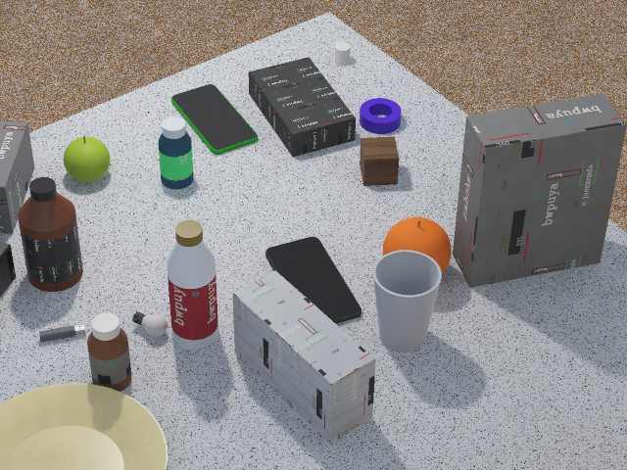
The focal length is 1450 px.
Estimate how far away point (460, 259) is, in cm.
177.5
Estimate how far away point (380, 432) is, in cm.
158.8
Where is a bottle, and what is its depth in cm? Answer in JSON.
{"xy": [175, 154], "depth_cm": 185.4}
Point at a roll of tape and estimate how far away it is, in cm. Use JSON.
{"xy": [380, 122], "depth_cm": 197.3}
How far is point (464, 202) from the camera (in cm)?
172.1
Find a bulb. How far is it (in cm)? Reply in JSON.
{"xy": [151, 323], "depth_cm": 167.7}
